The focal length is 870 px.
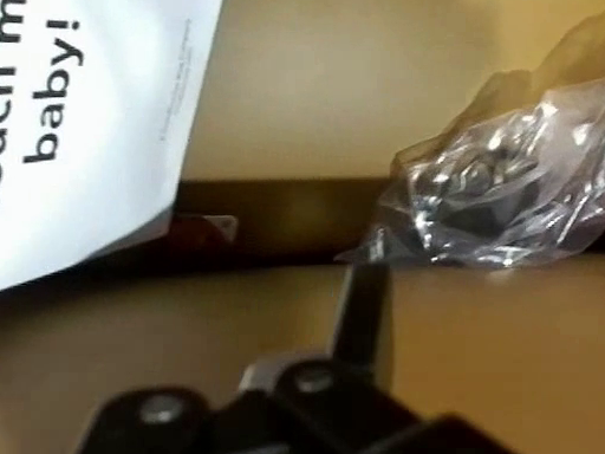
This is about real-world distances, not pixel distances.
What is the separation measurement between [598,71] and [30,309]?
44.3 centimetres

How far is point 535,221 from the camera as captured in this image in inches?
23.32

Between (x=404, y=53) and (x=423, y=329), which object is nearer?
(x=423, y=329)

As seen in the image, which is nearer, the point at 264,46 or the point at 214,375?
the point at 214,375

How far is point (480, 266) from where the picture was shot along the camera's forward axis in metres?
0.610

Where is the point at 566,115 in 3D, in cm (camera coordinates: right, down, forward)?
(18.8, -8.0, 59.8)

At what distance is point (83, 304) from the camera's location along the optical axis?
0.592 meters

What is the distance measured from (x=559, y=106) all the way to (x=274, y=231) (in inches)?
8.93

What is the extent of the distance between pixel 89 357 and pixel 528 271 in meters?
0.295

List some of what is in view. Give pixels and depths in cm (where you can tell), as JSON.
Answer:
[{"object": "brown seat", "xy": [525, 377], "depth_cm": 49.0}, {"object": "clear zip bag", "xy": [525, 163]}]

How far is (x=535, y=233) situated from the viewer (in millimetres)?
593

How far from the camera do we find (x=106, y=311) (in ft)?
1.906

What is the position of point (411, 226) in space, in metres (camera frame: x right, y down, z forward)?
(0.079, 0.000, 0.623)

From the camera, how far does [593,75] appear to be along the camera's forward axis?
66.0 cm

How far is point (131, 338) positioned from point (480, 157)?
266 millimetres

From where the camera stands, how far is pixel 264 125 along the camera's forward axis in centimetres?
63.3

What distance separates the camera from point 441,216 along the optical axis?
615 mm

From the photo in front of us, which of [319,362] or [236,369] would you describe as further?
[236,369]
